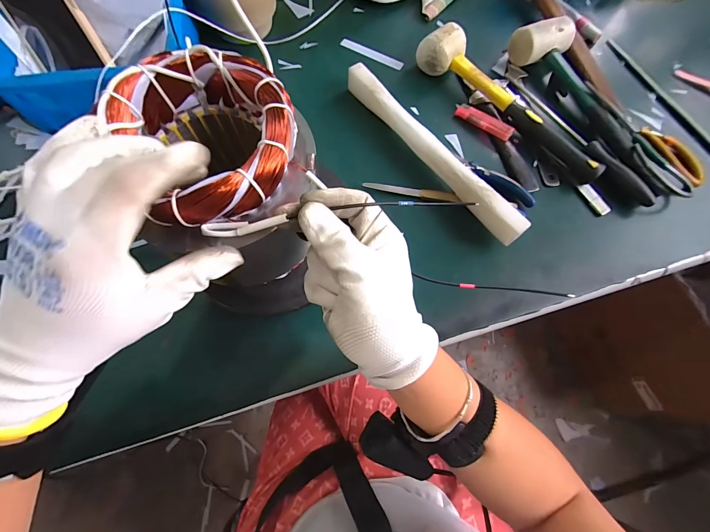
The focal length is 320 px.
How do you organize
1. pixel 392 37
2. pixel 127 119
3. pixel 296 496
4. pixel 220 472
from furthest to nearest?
pixel 220 472 → pixel 392 37 → pixel 296 496 → pixel 127 119

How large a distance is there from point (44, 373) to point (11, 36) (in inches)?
16.97

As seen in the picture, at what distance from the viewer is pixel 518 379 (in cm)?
108.4

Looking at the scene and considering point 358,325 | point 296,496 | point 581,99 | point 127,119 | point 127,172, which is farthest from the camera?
point 581,99

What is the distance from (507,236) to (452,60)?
0.861 feet

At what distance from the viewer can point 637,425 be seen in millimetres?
1030

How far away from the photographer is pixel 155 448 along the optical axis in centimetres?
96.3

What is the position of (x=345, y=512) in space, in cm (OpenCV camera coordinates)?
(-1.0, 25.7, 33.7)

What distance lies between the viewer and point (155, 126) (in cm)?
24.3

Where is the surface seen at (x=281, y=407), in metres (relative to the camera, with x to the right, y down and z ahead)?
(-0.116, 0.222, 0.507)

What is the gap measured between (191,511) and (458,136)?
1.171 meters

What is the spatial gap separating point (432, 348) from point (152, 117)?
25.9 centimetres

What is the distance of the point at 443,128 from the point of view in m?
0.433

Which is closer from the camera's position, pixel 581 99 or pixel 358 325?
pixel 358 325

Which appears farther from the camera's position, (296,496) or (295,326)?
(296,496)

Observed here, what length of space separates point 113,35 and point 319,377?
0.445 meters

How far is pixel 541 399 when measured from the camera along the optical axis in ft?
3.488

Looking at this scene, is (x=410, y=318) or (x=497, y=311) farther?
(x=497, y=311)

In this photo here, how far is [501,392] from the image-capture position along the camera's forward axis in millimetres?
1064

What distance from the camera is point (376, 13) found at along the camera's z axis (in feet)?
1.652

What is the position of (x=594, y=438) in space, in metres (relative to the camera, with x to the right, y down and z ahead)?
(0.742, 0.534, 1.004)

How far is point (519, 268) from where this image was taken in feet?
1.222

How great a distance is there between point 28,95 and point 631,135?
2.324 ft
